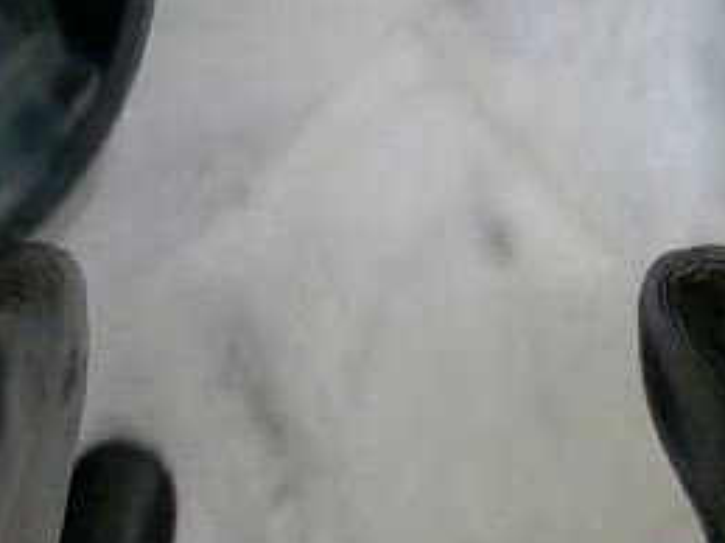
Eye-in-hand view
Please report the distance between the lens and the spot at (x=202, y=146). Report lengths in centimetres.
Maybe 65.7cm.
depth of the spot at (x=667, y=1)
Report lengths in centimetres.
Looks like 71.4cm.
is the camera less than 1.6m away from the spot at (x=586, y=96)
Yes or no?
yes
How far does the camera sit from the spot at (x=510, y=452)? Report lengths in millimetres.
Around 680mm.
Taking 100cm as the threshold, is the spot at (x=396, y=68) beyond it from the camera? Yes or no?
no
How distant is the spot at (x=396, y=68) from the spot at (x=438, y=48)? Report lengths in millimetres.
It's about 29mm.
